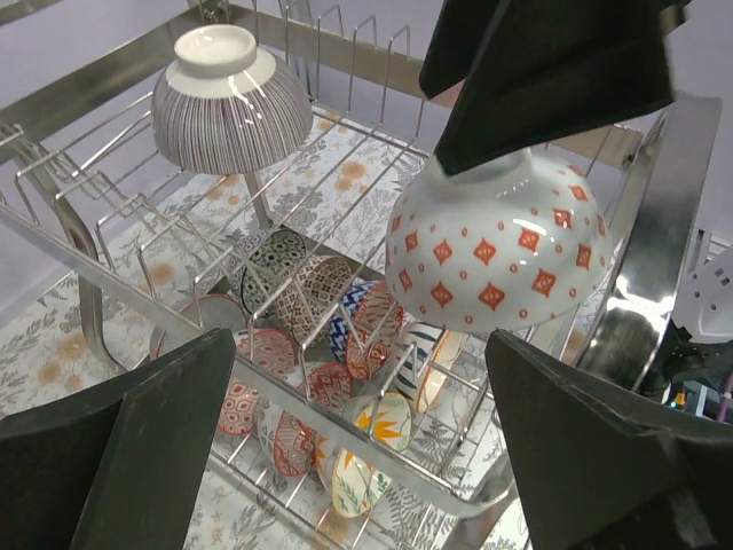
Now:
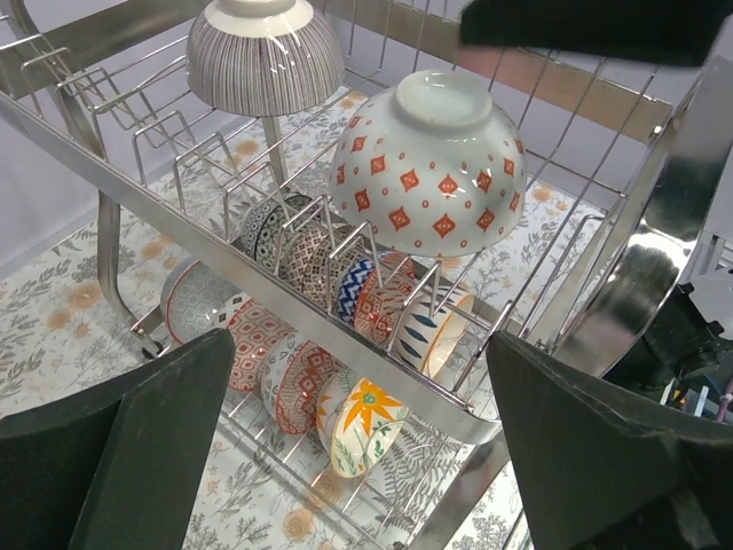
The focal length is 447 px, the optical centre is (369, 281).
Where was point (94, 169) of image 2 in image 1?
[62, 253]
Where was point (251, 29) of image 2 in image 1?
[213, 89]
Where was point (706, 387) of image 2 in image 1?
[704, 387]
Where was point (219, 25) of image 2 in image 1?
[180, 88]
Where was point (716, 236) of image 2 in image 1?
[702, 231]
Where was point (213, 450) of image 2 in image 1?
[215, 495]
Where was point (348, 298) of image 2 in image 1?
[339, 333]
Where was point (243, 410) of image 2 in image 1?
[242, 452]
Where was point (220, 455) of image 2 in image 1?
[223, 500]
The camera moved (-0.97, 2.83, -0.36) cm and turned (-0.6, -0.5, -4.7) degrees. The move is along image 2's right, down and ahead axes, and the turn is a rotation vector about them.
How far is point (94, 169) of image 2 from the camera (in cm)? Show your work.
In image 1: (62, 253)
Lens distortion: small
Without the rotation = (62, 253) rotated by (0.6, 0.5, 4.7) degrees = (71, 224)
Disparity in y = 224 - 169 = 55 px
Pixels from centre = 224 - 281 = -57 px
Depth = (focal length * move down - pixels from centre * move ahead) / disparity = (447 * 2.83 - (-57) * (-0.36)) / 55 = (1265.01 - 20.52) / 55 = 1244.49 / 55 = 22.6 cm
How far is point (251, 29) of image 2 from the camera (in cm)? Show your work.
In image 1: (213, 89)
Lens distortion: small
Without the rotation = (213, 89) rotated by (0.6, 0.5, 4.7) degrees = (233, 72)
Disparity in y = 72 - 29 = 43 px
Pixels from centre = 72 - 281 = -209 px
Depth = (focal length * move down - pixels from centre * move ahead) / disparity = (447 * 2.83 - (-209) * (-0.36)) / 43 = (1265.01 - 75.24) / 43 = 1189.77 / 43 = 27.7 cm
